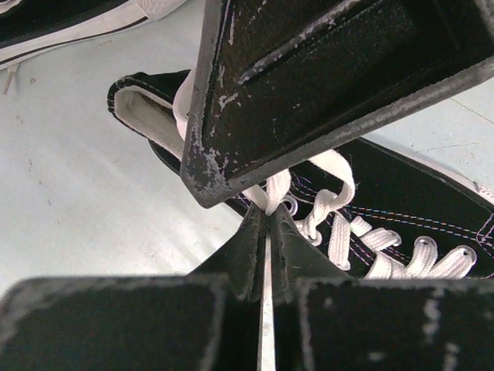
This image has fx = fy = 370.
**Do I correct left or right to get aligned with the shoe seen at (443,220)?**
Right.

